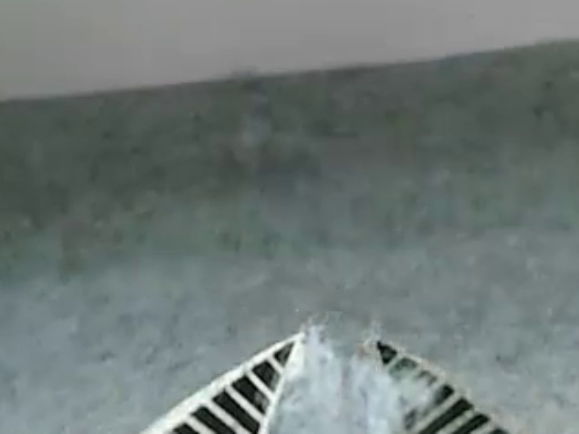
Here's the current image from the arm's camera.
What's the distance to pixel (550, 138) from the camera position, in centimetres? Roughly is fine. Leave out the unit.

39

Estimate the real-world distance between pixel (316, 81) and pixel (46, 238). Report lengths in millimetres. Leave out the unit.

169

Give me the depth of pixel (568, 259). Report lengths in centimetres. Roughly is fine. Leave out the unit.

32

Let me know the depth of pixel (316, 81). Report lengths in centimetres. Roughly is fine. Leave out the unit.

46

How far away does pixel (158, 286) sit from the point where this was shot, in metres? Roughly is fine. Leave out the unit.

0.34

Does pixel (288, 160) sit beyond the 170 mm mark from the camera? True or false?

true

